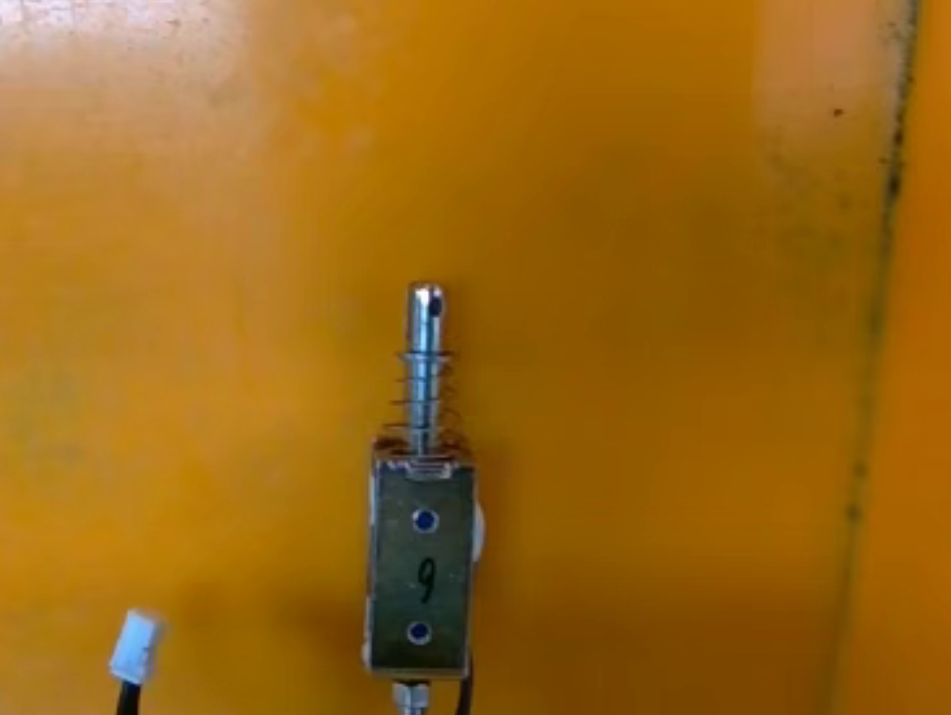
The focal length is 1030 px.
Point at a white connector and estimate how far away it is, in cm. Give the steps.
Position in the image: (136, 648)
Edge pixels: (127, 679), (148, 615)
Size in the image = √((148 - 127)² + (679 - 615)²) = 67 px
Actual size ≈ 1.0 cm
Distance from the camera = focal length × actual size / size in the image = 1030 × 1.0 / 67 = 15.4 cm
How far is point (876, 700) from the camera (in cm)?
14.9
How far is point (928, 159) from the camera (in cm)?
13.9
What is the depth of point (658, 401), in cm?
14.8
